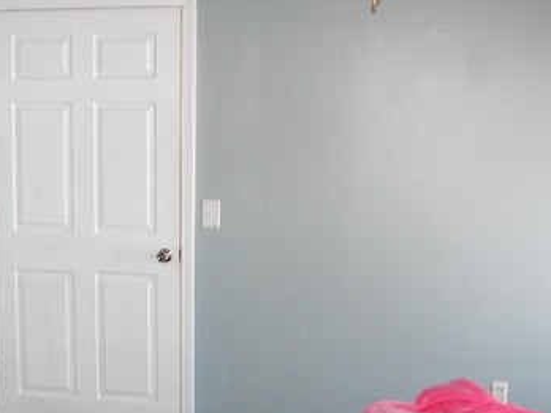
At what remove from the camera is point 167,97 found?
382cm

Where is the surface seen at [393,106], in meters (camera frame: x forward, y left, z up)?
(3.79, -0.53, 0.45)

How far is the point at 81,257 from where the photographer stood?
3923 mm

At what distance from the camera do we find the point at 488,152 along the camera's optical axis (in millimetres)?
3765

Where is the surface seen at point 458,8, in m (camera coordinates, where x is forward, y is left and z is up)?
(3.73, -0.81, 0.88)

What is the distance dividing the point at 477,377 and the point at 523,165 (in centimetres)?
99

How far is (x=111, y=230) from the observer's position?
12.8 ft

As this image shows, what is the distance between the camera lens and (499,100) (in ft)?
12.3

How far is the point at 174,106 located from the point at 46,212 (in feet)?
2.65

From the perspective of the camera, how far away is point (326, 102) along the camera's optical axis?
12.5 feet

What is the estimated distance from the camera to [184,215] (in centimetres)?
386

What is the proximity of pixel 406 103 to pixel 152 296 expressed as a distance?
1484mm

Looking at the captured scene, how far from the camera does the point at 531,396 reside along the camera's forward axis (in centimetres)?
381

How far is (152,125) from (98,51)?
16.8 inches

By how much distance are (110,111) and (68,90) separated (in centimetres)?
22

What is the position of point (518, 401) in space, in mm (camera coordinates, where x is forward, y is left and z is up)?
(3829, -1119, -898)

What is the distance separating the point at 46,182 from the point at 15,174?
161 mm

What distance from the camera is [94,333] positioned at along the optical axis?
3948mm
